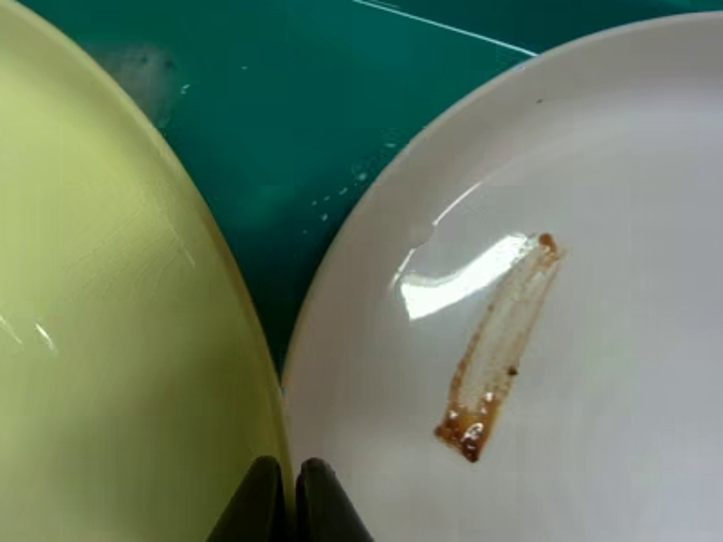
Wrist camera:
The camera is separated from the surface at (502, 379) by 6 inches.
From where the picture was taken, the surface at (67, 514) is about 4 inches away.
The distance from the camera to the surface at (711, 420) is 6 inches.
The distance from the camera to the surface at (704, 186) is 6 inches.
Judging by eye, the surface at (141, 26) is 6 inches from the camera.
In this image, the depth of the surface at (491, 494) is roughly 5 inches.
